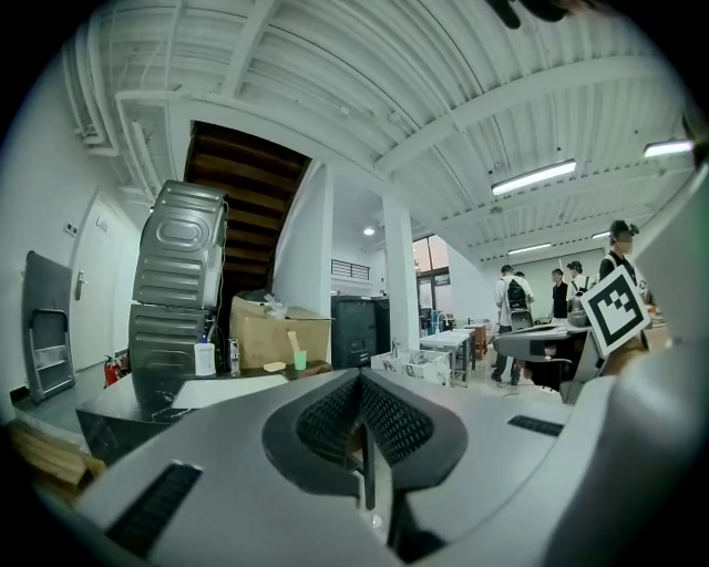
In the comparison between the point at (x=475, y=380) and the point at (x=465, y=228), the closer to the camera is the point at (x=475, y=380).
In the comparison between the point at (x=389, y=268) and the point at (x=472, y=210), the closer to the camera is the point at (x=389, y=268).
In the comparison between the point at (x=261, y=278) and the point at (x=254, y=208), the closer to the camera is the point at (x=254, y=208).
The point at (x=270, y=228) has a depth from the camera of 2.02 m.
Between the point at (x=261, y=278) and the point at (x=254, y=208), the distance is 1.18 m.
